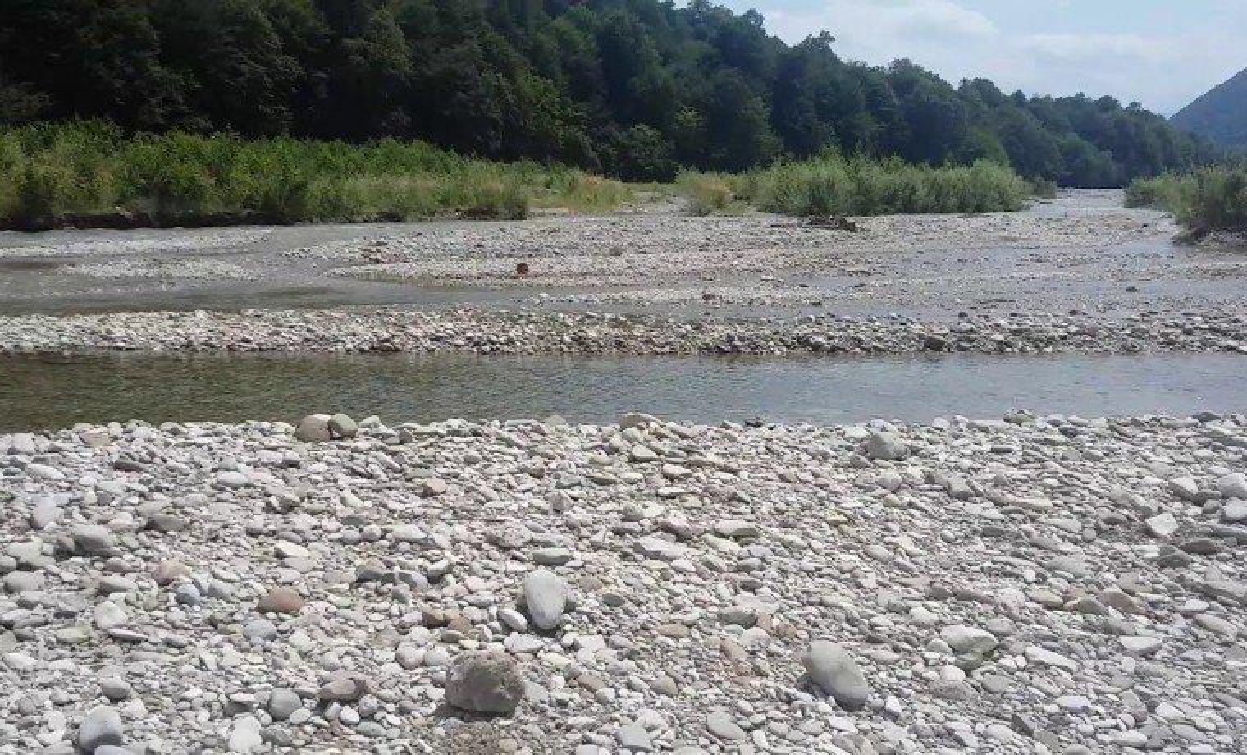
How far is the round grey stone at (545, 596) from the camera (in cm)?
535.0
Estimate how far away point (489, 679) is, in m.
4.594
